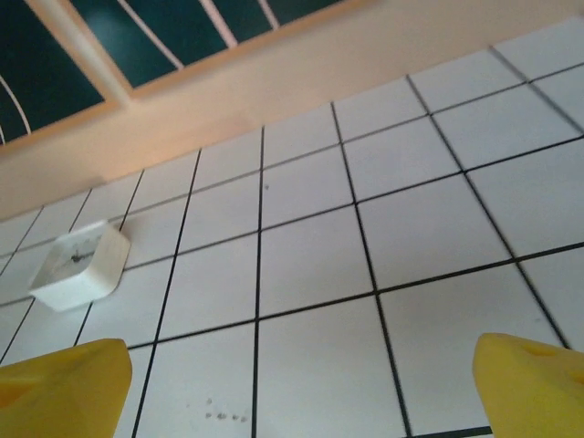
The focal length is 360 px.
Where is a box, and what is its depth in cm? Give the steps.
Pixel: (80, 265)
Opposite edges: (58, 311), (110, 223)
Apparent size = sqrt((110 - 58)^2 + (311 - 223)^2) = 102 px
True size ≈ 11.0 cm
Depth = focal length * true size / apparent size = 360 * 11.0 / 102 = 38.8 cm
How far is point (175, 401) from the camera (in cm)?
27.7
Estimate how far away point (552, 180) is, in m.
0.28
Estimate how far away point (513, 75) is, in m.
0.39
